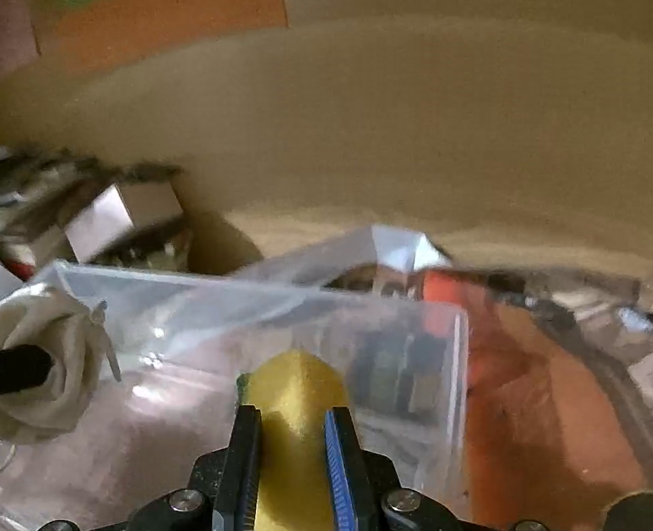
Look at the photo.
Of the bin at (273, 294) and the spot at (32, 133), the camera is closer to the bin at (273, 294).
A string stretched from the bin at (273, 294) to the cloth at (60, 357) would measure 0.106 m.
Relative to the camera, the cloth at (60, 357) sits at a depth of 0.153 m.
In the depth comparison of the spot at (243, 305) and the spot at (460, 383), the closer one is the spot at (460, 383).
Judging by eye, the spot at (559, 266) is 0.296 m from the camera.
The spot at (196, 173) lies at roughly 0.332 m from the camera.
Measured from the camera, the spot at (245, 460) is 0.082 m away.
